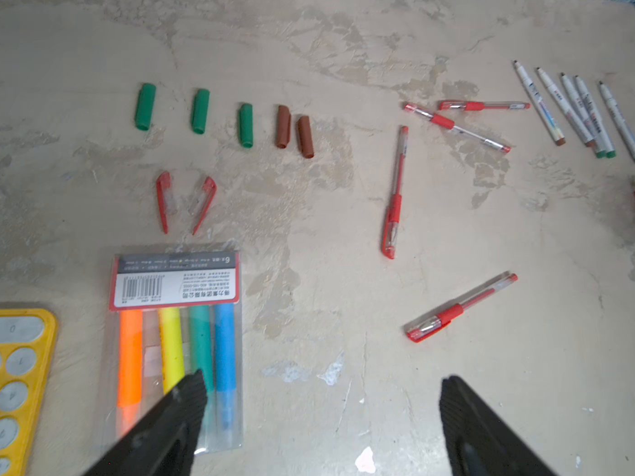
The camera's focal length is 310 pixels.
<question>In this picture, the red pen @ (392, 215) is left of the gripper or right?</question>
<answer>right</answer>
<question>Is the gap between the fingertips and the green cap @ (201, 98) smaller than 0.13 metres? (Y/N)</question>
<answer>N</answer>
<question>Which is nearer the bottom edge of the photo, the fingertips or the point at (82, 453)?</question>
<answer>the point at (82, 453)</answer>
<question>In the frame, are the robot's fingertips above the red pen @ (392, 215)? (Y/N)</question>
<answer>N</answer>
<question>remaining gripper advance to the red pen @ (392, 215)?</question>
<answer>21.9 centimetres</answer>
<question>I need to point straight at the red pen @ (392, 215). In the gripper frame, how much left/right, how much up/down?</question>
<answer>6.9 centimetres right and 4.9 centimetres down</answer>
